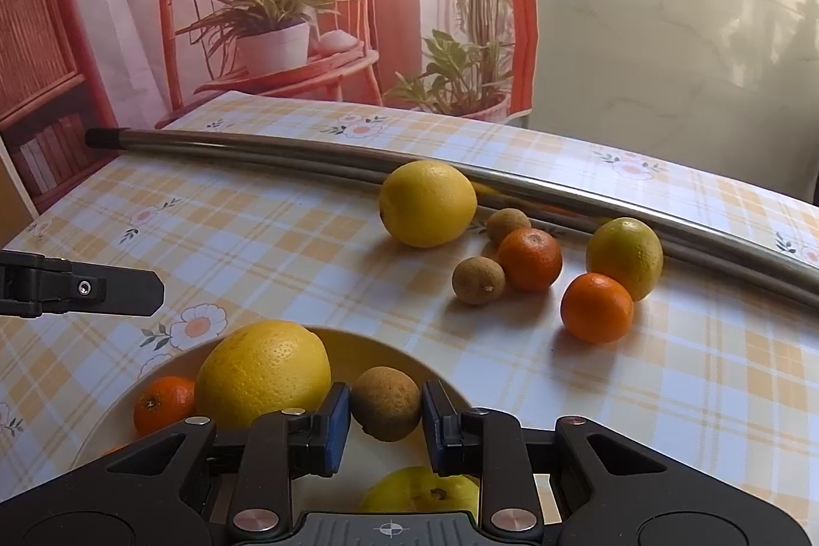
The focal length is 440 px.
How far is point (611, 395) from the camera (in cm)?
19.1
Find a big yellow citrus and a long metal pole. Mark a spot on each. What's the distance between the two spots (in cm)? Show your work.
Big yellow citrus: at (427, 203), depth ≈ 25.0 cm
Long metal pole: at (289, 155), depth ≈ 36.0 cm
Difference in the image plane ≈ 12.7 cm
Depth difference = 36.0 − 25.0 = 11.0 cm
Straight-line distance = √(difference in the image plane² + depth difference²) = √(12.7² + 11.0²) = 16.8 cm
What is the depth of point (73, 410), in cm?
21.0
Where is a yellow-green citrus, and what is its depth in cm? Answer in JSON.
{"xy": [625, 258], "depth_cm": 20.8}
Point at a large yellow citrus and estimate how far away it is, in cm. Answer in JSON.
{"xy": [263, 372], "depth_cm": 15.8}
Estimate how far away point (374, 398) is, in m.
0.127
